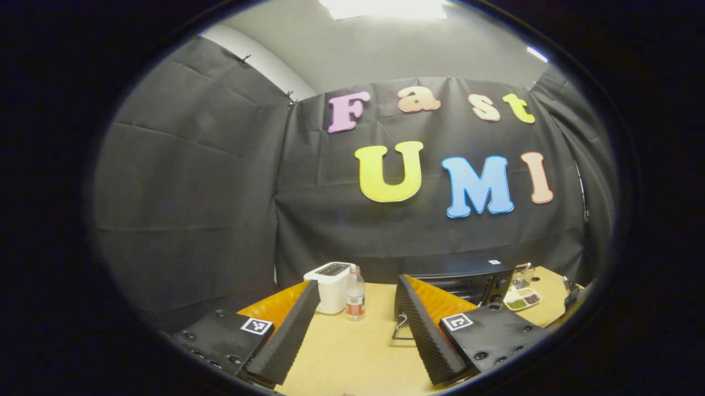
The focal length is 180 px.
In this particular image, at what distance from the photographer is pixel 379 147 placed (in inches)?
35.31

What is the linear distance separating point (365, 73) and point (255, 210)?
8.299 feet

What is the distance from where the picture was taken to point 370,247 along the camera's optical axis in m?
0.824

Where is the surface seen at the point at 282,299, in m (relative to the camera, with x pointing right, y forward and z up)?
(-0.051, 0.101, -0.082)

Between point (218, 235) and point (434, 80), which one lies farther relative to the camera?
point (434, 80)

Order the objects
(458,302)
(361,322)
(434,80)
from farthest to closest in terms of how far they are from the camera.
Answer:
(434,80) → (361,322) → (458,302)

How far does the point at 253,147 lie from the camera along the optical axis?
879 millimetres

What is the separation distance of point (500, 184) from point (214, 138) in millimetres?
1452

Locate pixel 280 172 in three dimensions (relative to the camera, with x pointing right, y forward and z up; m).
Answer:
(-0.454, 1.037, 0.197)

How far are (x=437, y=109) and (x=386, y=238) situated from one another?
0.894 meters

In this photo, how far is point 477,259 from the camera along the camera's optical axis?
2.060 ft

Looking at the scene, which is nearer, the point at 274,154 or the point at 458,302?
the point at 458,302

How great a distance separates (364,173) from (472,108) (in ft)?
2.777

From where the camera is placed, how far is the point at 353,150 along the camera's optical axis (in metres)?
0.958

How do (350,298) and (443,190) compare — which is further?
(443,190)

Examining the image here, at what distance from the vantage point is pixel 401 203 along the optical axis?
0.813m

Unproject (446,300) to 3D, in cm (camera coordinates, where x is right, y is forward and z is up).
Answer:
(6.3, 8.8, -7.7)

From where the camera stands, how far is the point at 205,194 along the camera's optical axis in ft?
1.953

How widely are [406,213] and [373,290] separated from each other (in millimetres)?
442

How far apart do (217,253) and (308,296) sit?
78.7 cm

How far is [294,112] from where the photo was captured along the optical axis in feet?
3.950

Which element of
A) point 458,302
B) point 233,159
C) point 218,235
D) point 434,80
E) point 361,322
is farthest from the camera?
point 434,80

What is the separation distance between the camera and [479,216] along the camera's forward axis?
2.176 feet
